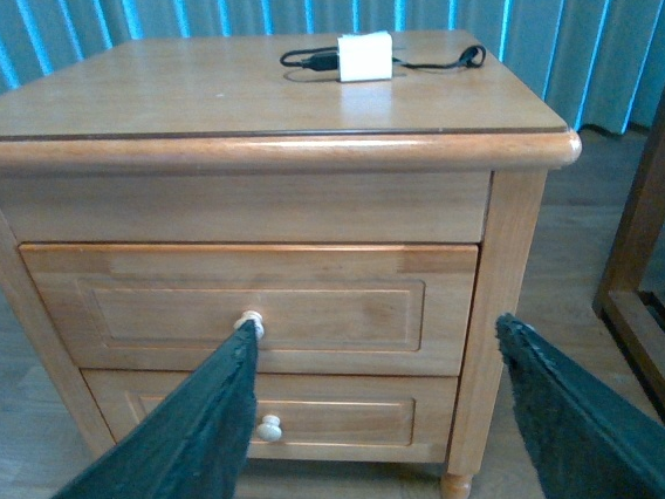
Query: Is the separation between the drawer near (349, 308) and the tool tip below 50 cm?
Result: Yes.
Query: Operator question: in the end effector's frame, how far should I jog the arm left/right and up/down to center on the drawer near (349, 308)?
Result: Right: 0.3 cm / down: 18.7 cm.
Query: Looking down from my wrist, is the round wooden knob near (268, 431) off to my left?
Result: Yes.
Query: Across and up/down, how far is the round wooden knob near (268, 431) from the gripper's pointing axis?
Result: Left: 7.7 cm / down: 35.0 cm.
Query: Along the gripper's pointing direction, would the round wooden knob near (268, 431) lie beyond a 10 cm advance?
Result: Yes.
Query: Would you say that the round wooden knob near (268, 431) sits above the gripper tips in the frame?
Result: No.
